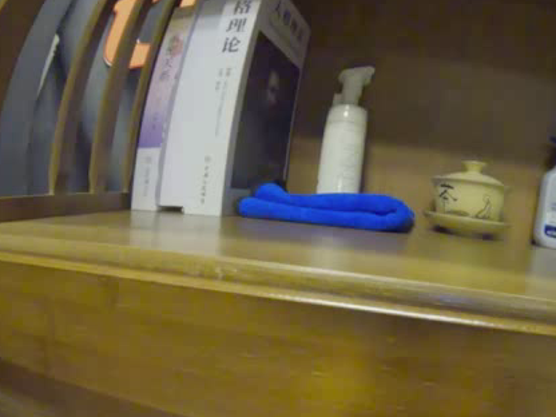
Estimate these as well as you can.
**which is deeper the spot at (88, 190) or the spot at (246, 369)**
The spot at (88, 190) is more distant.

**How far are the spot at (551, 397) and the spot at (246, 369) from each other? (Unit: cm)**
Approximately 10.2 cm.

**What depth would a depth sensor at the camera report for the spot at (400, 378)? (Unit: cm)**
The spot at (400, 378) sits about 11.7 cm away.

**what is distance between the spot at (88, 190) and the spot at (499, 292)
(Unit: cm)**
Close to 34.1 cm.

